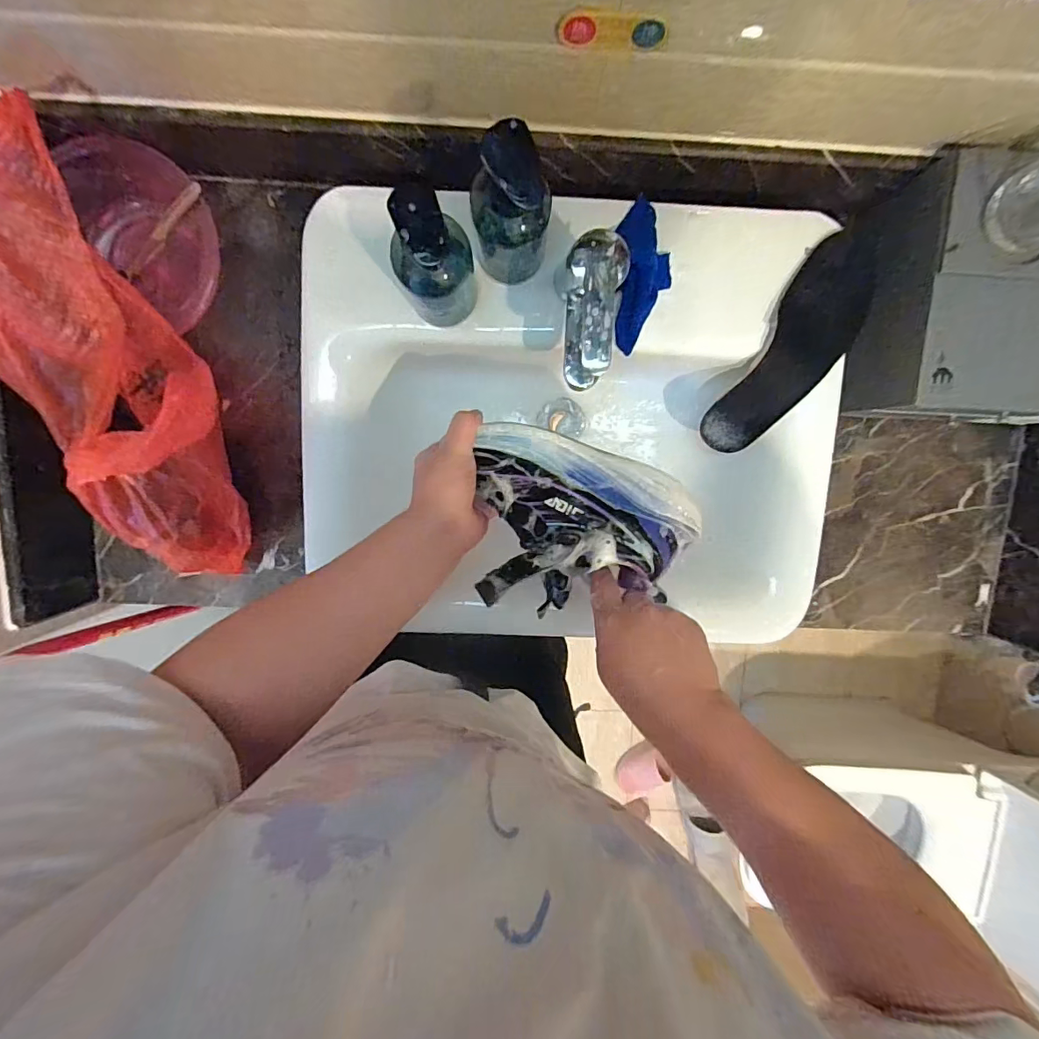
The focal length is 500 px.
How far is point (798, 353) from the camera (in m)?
0.48
